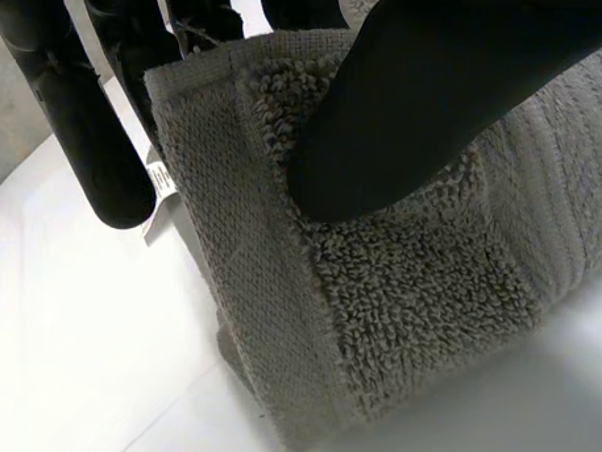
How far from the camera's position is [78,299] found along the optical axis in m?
0.33

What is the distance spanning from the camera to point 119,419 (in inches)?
9.30

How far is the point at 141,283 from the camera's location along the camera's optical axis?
0.30 meters

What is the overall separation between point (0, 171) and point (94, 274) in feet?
1.31

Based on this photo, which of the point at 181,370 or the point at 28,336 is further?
the point at 28,336

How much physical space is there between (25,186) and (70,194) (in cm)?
14.3

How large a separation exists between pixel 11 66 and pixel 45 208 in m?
0.24

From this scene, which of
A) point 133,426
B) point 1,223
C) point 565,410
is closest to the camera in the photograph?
point 565,410

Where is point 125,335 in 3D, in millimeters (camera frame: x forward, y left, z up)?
(275, 95, -59)

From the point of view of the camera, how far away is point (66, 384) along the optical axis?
0.917ft

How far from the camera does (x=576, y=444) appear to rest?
0.438ft

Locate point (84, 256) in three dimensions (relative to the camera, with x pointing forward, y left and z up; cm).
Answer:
(36.7, 15.7, -2.2)

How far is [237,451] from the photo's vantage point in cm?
18.8

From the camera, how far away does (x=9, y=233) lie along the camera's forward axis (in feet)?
1.64

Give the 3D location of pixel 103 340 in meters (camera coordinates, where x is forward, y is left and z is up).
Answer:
(0.285, 0.111, -0.064)

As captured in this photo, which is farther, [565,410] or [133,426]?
[133,426]

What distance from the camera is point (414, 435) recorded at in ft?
0.51

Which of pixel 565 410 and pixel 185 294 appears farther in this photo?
pixel 185 294

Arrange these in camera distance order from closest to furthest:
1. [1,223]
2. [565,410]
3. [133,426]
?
[565,410]
[133,426]
[1,223]

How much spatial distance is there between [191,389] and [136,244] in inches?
5.49

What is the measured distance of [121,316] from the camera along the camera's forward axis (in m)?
0.29

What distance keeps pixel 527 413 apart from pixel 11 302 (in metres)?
0.38

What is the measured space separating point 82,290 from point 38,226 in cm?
16.6
